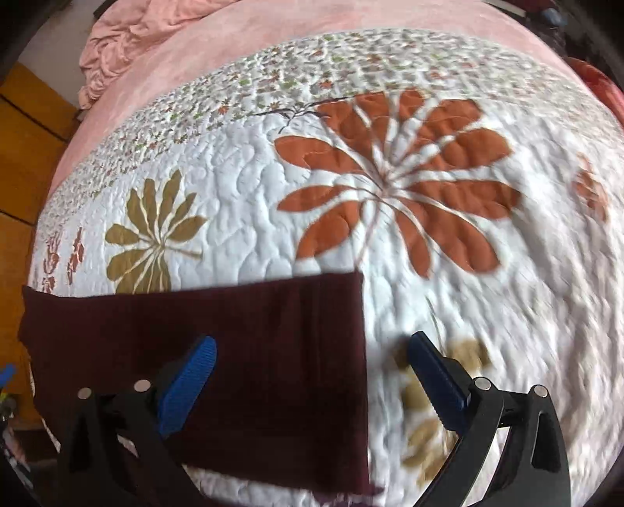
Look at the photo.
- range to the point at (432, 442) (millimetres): 90
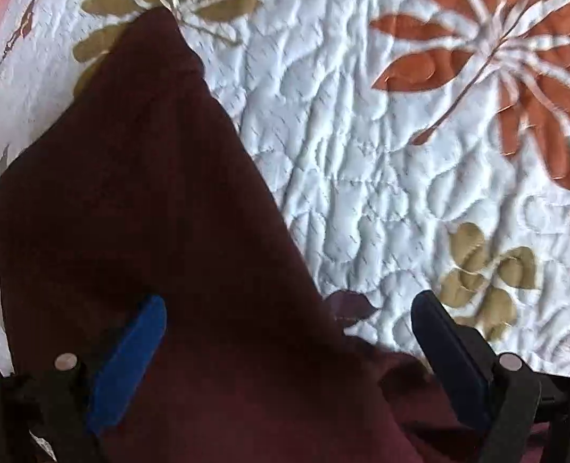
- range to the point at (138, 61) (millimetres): 150
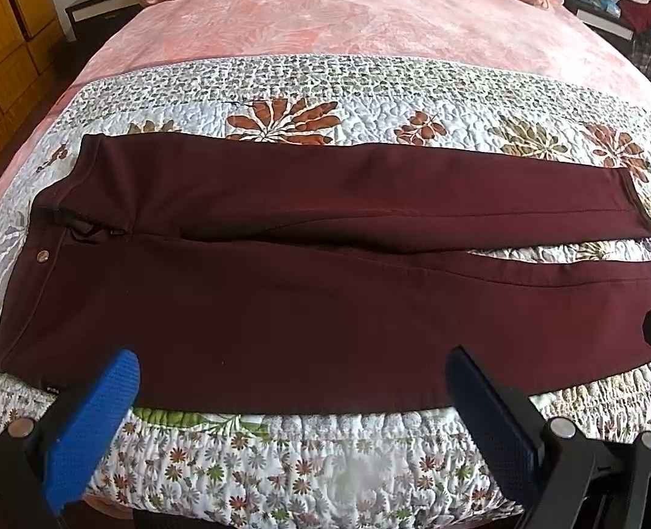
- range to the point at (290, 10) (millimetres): 829
